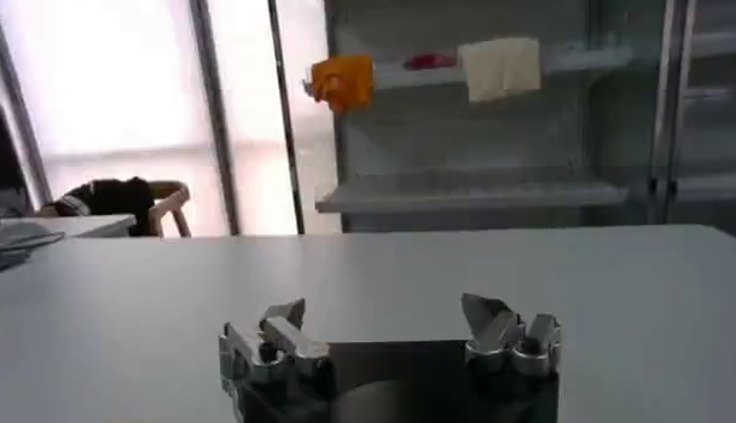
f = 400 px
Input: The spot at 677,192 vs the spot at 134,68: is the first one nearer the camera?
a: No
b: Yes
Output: b
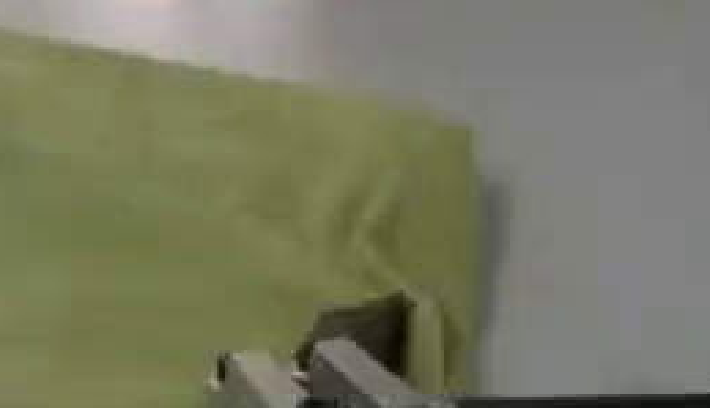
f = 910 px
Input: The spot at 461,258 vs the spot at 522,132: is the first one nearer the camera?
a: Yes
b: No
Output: a
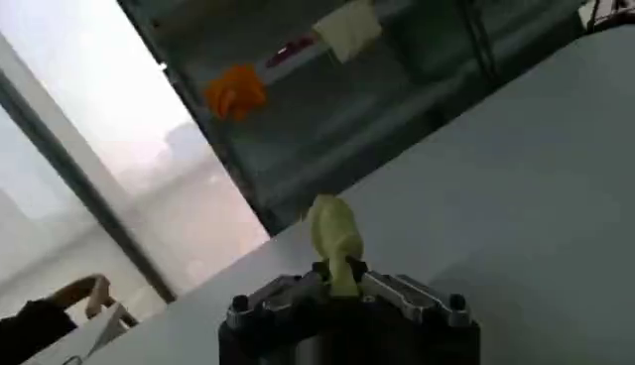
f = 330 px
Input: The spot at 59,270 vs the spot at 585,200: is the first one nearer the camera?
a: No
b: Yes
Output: a
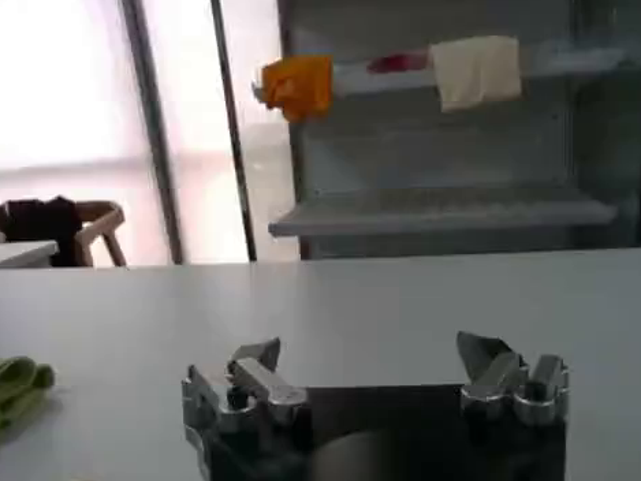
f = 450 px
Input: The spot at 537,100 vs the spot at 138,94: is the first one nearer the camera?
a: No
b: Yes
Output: b
